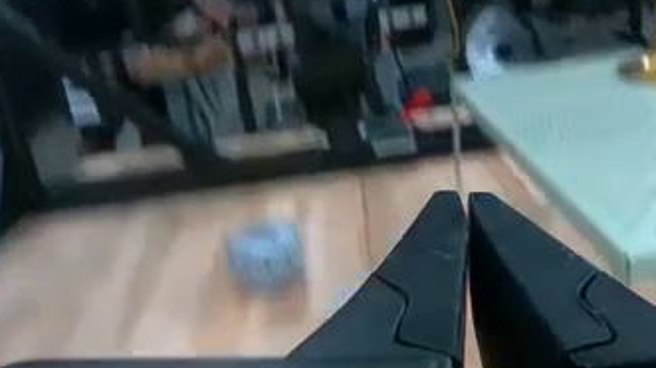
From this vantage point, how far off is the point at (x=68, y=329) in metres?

0.548 m.

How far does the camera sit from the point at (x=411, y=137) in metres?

0.764 m.

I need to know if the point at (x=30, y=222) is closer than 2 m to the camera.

Yes.

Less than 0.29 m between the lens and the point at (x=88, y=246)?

No.

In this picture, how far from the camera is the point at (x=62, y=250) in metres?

0.687 m.

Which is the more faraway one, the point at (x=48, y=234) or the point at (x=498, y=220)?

The point at (x=48, y=234).

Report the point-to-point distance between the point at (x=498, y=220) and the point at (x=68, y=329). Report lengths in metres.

0.520 m.

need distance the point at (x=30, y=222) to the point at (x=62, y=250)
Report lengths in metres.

0.108 m.

